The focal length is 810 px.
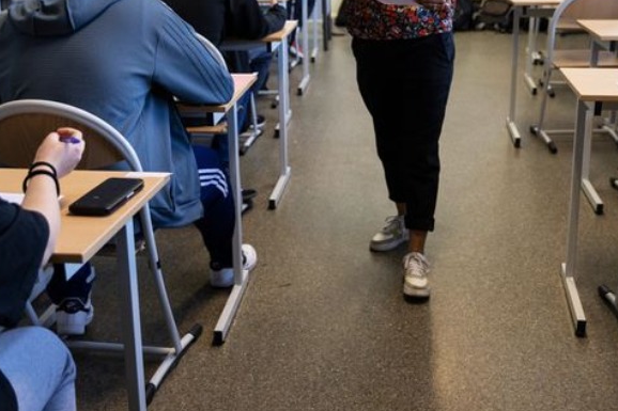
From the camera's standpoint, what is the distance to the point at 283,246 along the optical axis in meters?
3.09

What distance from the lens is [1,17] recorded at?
7.01 feet

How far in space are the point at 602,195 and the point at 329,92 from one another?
238 centimetres

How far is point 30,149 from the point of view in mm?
1865

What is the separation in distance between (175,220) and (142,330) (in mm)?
528

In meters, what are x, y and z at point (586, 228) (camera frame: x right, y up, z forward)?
(1.09, -0.09, 3.16)

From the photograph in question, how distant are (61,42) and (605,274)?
1928 mm

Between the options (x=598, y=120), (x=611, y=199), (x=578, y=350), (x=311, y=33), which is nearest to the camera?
(x=578, y=350)

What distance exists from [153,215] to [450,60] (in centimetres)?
110

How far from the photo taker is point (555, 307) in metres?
2.57

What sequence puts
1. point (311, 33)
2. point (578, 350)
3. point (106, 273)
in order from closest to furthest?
1. point (578, 350)
2. point (106, 273)
3. point (311, 33)

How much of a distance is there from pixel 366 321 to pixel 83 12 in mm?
1242

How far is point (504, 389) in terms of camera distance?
2.16 metres

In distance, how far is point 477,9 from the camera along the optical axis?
323 inches

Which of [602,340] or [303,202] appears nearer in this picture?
[602,340]

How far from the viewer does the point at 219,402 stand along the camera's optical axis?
214cm

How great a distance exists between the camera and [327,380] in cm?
222

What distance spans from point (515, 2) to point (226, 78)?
259 centimetres

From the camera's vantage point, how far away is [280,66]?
3.56 meters

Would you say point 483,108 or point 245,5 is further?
point 483,108

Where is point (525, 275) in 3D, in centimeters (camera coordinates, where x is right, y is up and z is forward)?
(75, -24, 279)

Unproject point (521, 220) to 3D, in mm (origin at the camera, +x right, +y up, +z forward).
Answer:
(860, -61, 3257)

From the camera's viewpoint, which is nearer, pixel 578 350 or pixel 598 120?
pixel 578 350
